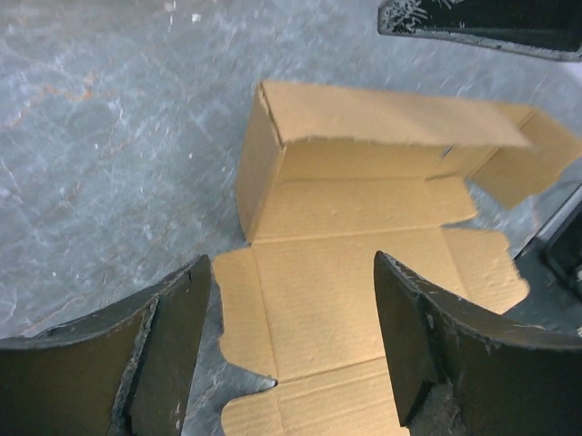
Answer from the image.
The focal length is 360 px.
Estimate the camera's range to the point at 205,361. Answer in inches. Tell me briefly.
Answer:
Along the camera's viewing axis, the point at 205,361 is 8.2 inches out.
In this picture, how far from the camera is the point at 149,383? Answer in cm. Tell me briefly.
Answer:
The depth of the point at 149,383 is 8.7 centimeters.
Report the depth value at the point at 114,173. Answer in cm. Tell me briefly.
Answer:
From the lens, the point at 114,173 is about 24.0 centimeters away.
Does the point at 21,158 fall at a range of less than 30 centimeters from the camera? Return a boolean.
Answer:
True
